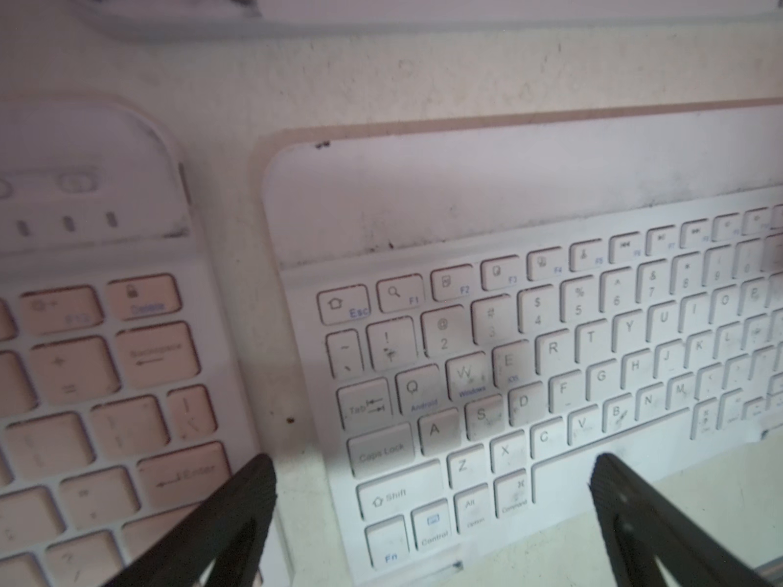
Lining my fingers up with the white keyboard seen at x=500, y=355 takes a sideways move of 2.6 centimeters right.
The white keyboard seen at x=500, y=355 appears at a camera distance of 12.2 centimeters.
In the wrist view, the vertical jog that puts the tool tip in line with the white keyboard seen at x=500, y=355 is 1.2 centimeters up.
